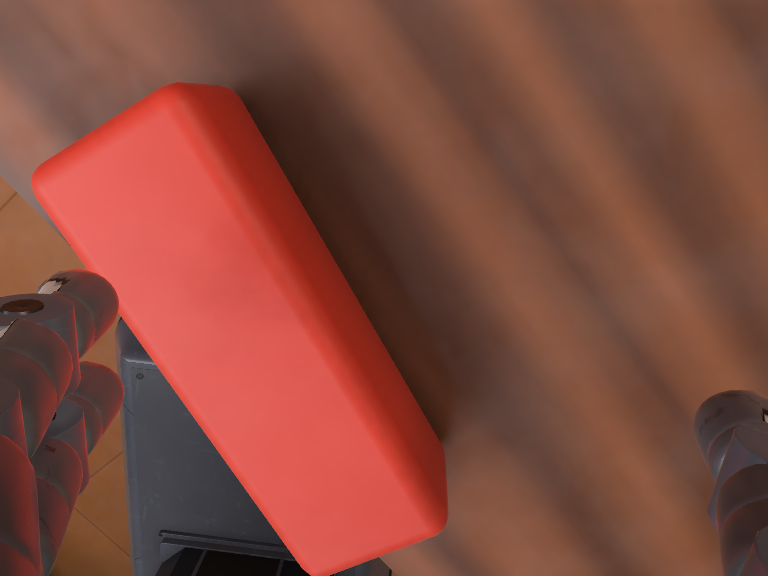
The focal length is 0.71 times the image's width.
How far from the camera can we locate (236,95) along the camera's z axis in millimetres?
185

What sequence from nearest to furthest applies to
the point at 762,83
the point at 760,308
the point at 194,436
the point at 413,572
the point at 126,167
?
the point at 126,167 < the point at 762,83 < the point at 760,308 < the point at 413,572 < the point at 194,436

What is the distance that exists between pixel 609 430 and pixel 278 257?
156 mm

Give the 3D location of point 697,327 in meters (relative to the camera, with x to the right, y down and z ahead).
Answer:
(0.120, 0.015, 0.210)

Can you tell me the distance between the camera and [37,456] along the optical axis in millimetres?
96

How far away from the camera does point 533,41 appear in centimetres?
18.2

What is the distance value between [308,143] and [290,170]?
0.012m

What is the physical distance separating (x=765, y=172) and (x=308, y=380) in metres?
0.171

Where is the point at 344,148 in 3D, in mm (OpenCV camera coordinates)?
(-14, -50, 197)

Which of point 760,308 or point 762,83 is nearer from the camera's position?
point 762,83

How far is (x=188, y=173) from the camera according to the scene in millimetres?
153

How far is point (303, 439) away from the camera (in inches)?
7.04

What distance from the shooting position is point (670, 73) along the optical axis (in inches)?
7.17

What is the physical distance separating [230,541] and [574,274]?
867 mm

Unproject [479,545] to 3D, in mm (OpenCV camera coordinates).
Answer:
(44, 117, 250)

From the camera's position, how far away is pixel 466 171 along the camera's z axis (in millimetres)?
197

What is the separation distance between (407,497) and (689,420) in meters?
0.124

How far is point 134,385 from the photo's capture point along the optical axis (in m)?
0.818

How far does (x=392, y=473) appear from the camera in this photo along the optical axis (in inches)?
7.12

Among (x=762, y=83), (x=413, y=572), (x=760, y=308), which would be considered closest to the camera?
(x=762, y=83)

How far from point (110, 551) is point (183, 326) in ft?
4.523

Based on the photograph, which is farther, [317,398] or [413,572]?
[413,572]
